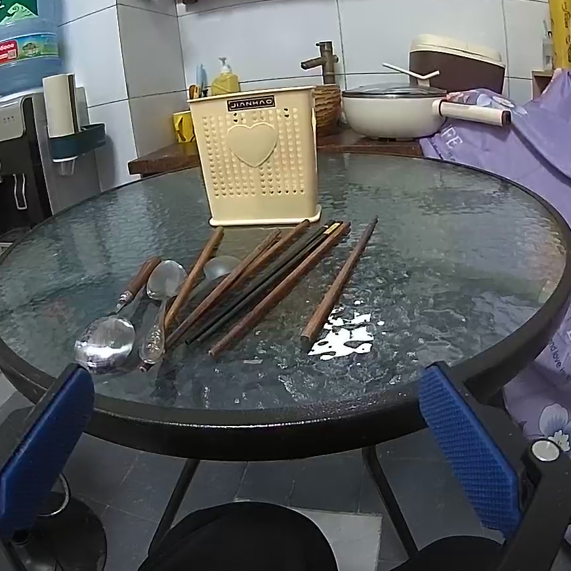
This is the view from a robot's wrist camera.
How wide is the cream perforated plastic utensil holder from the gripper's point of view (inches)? 5.3 in
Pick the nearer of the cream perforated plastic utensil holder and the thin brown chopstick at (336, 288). the thin brown chopstick
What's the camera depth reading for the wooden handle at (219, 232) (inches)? 18.0 in
